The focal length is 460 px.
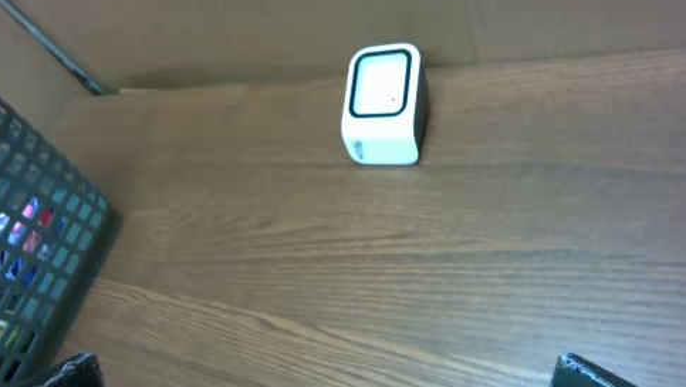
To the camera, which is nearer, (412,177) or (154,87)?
(412,177)

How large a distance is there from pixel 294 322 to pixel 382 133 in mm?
234

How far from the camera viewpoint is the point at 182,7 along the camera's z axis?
0.704 metres

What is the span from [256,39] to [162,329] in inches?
17.50

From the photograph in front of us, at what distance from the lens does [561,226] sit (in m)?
0.456

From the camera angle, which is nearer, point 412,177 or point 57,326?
point 412,177

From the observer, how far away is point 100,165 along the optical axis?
0.813 meters

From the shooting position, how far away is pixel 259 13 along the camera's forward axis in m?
0.665

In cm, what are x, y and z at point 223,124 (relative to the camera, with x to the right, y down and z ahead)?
(-19.4, -11.1, 74.4)

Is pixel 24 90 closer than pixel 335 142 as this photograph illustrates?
No

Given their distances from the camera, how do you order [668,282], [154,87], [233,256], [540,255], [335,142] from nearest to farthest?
[668,282] < [540,255] < [233,256] < [335,142] < [154,87]

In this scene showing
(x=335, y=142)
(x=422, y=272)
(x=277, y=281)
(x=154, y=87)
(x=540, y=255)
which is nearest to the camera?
(x=540, y=255)

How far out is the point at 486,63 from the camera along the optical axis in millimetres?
612

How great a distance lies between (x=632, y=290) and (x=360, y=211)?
28.2cm

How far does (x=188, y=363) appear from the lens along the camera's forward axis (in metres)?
0.520

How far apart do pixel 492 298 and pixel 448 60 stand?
1.107ft

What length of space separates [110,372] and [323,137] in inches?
16.10

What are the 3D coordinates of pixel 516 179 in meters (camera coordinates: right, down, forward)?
(0.186, -0.014, 0.502)

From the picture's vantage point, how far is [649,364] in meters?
0.369

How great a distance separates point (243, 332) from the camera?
51.8 cm

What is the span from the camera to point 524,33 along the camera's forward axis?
563 millimetres

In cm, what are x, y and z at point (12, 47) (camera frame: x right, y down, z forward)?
(-67.4, -29.7, 91.3)

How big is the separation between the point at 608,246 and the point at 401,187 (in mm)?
220
